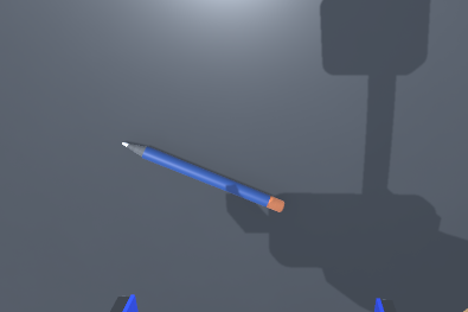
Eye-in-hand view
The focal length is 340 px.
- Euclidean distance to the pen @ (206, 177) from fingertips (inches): 5.0
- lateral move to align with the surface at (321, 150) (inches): 1.5 right
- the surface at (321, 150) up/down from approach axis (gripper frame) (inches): 0.2 up
